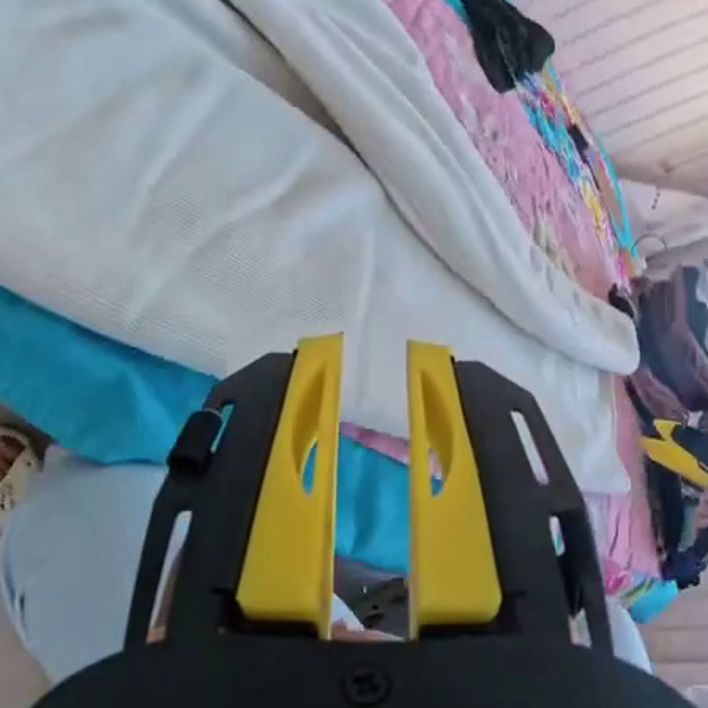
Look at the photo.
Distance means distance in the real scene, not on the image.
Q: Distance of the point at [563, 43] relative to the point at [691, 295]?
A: 59.8 in
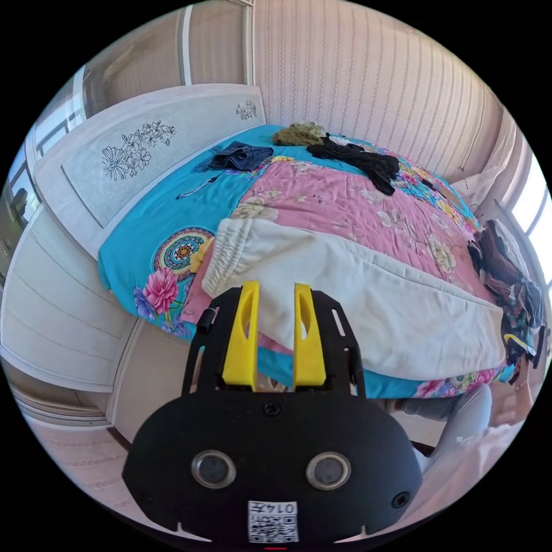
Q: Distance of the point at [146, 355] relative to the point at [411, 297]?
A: 52.5 in
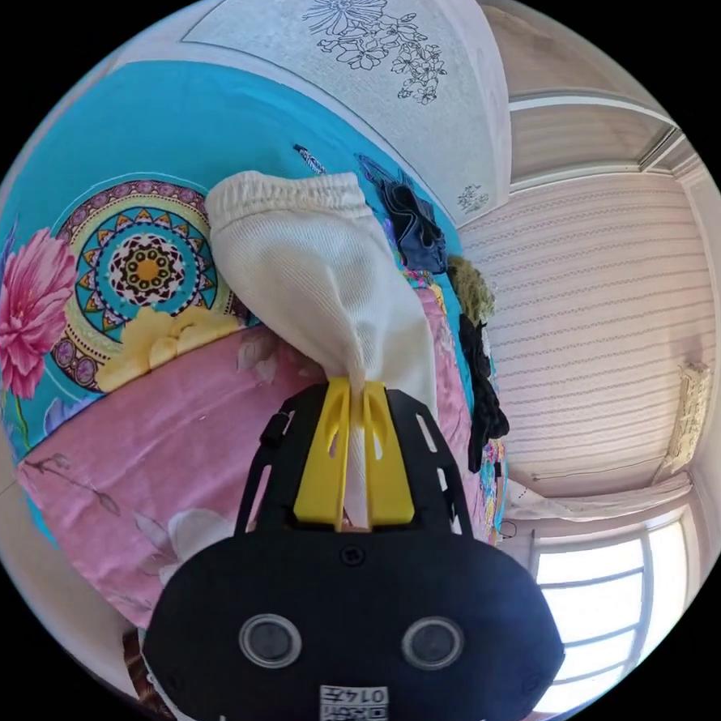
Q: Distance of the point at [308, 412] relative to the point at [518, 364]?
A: 79.3 in
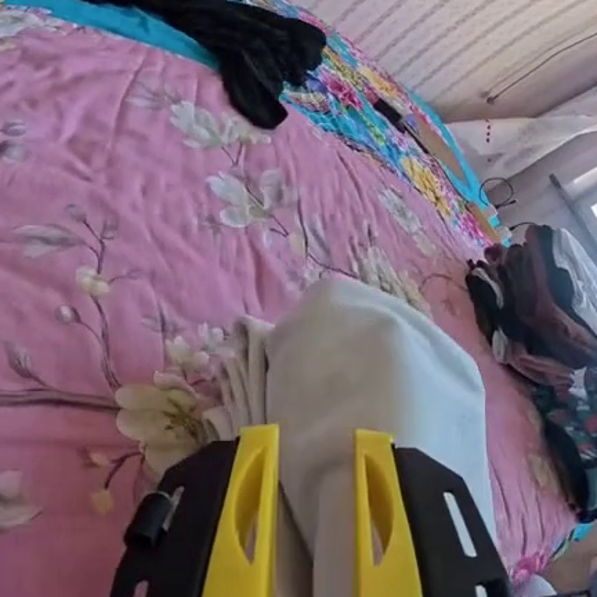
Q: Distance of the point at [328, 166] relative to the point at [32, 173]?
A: 19.3 in
